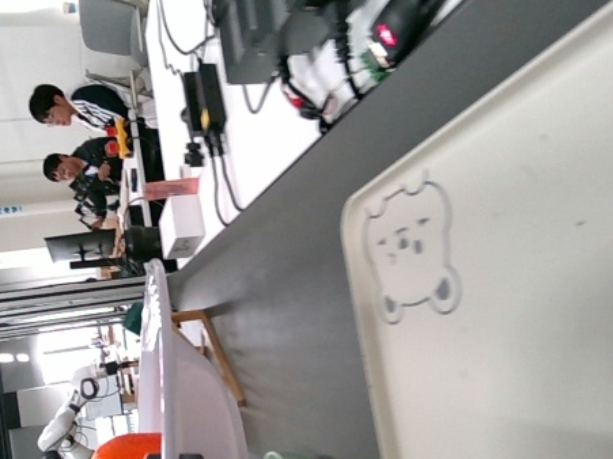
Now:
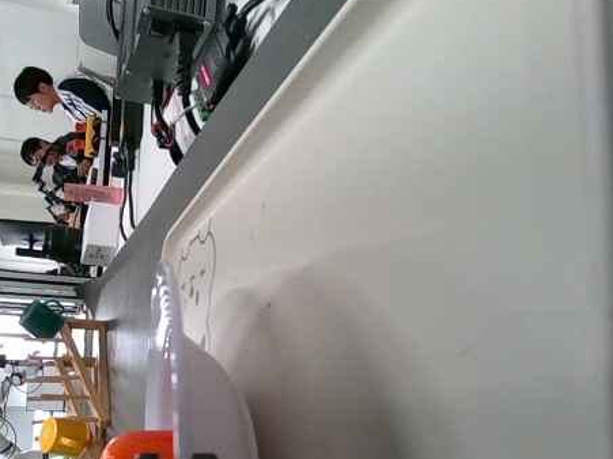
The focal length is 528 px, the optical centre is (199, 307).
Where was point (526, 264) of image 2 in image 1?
out of view
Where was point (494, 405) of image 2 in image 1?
out of view
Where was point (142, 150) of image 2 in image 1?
[228, 133]
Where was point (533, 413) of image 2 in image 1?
out of view
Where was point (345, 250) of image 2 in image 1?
out of view
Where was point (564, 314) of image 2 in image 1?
out of view
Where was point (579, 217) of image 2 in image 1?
out of view
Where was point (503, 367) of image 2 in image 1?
out of view
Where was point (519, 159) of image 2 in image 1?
out of view
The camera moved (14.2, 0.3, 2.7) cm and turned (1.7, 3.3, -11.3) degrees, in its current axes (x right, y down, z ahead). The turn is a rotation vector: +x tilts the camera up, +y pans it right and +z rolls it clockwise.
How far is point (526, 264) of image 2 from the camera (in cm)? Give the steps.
Same point in image 1: out of view, so can't triangulate
Estimated depth ≈ 10.5 cm
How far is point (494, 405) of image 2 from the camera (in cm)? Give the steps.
Same point in image 1: out of view, so can't triangulate
Estimated depth ≈ 11.0 cm
